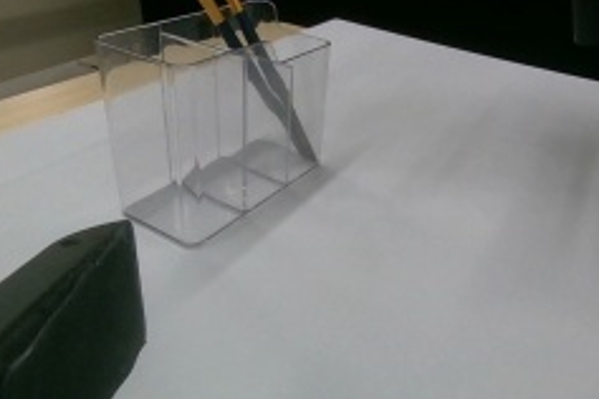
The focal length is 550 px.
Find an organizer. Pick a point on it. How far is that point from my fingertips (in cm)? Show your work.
Where the fingertips would meet: pixel (383, 243), depth ≈ 11.4 cm
Organizer: pixel (216, 109), depth ≈ 26.6 cm
Forward = object depth - fingertip depth = 26.6 - 11.4 = 15.2 cm
Right of the fingertips ≈ -6.8 cm
Down from the fingertips ≈ -5.5 cm
Straight-line distance = sqrt(forward^2 + right^2 + down^2) = sqrt(15.2^2 + (-6.8)^2 + (-5.5)^2) = 17.5 cm
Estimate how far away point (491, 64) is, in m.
0.601
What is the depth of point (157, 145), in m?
0.270
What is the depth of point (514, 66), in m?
0.602
